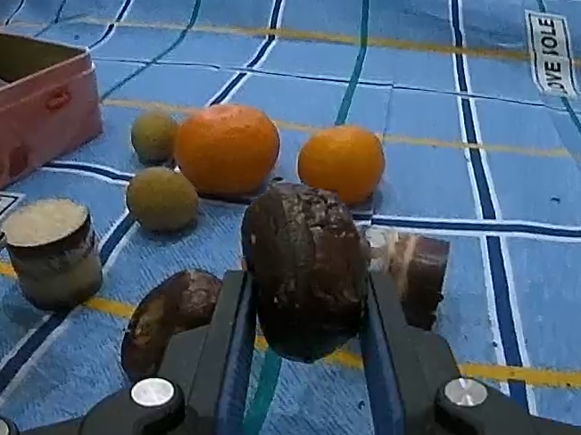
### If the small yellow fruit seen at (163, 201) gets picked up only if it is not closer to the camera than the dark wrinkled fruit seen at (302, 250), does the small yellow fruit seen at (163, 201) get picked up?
Yes

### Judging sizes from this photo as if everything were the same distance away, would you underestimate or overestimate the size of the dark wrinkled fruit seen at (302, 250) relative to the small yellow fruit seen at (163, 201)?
Overestimate

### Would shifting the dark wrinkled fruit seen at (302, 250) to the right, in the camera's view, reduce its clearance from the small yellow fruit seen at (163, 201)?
No

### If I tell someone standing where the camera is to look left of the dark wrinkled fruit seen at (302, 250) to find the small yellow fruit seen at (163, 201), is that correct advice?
Yes

